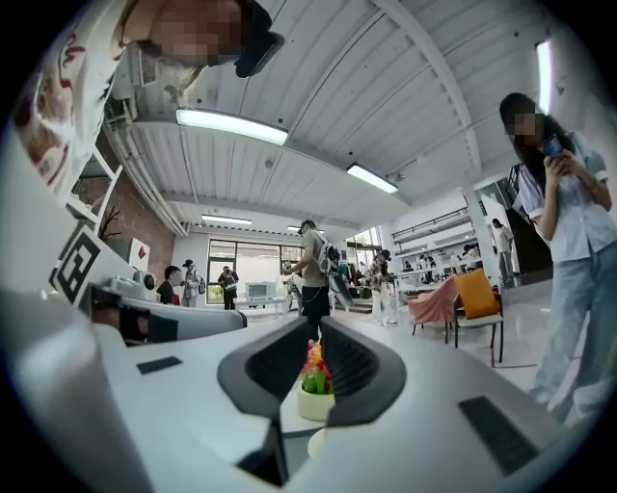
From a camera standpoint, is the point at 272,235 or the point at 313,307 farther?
the point at 272,235

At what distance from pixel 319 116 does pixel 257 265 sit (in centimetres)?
494.0

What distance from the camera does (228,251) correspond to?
4.883 meters

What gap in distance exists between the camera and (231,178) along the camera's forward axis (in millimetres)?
2443

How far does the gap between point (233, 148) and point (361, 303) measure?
533.6 cm

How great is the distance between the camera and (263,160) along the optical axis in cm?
212.7

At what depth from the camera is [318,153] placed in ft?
6.526

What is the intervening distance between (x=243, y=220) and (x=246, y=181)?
1158 millimetres

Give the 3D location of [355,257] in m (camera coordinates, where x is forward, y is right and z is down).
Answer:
(6.281, 1.968, 0.494)

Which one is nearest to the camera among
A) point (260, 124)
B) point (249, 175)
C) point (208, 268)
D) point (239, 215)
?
point (260, 124)

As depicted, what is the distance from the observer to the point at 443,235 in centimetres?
432.2

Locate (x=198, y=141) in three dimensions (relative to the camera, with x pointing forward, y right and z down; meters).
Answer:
(1.526, -1.636, -1.535)

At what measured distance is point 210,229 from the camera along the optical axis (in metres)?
4.415

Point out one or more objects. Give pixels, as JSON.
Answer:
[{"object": "flower pot", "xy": [315, 398]}]

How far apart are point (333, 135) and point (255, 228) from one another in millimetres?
4041

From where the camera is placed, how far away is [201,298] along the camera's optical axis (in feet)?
13.286

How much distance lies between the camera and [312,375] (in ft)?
0.795

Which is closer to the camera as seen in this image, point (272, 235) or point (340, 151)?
point (340, 151)
